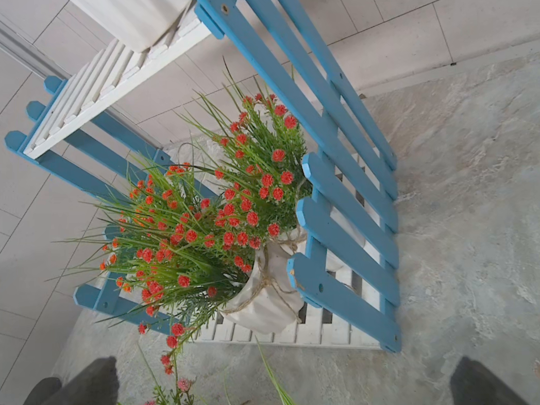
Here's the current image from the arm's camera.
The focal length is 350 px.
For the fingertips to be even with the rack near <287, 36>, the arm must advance 216 millimetres.
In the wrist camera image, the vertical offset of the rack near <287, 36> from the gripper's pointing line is 58 millimetres up.
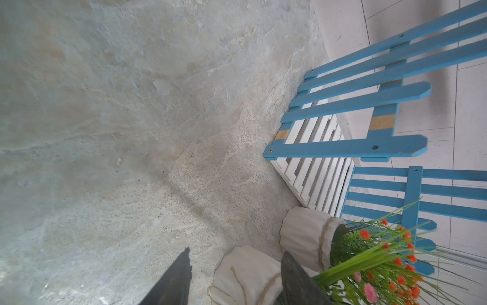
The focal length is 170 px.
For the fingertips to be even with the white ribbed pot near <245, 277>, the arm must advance 44 millimetres.
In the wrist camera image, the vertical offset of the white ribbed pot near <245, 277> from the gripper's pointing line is 98 millimetres down.
